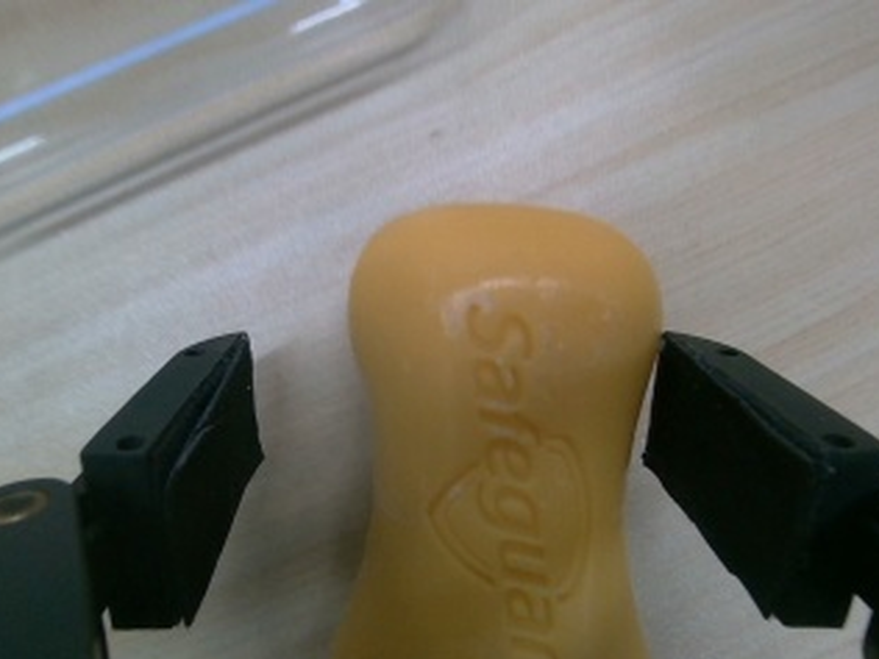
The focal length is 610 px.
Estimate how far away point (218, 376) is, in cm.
8.2
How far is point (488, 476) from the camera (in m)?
0.076
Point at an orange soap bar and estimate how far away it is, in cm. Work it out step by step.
Location: (507, 298)
Edges: (380, 434), (630, 444)
Span in the image = sqrt((630 - 380)^2 + (444 - 434)^2) = 250 px
Physical span ≈ 3.4 cm
Distance from the camera = focal length * physical span / span in the image = 610 * 3.4 / 250 = 8.3 cm
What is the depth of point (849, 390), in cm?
12.4
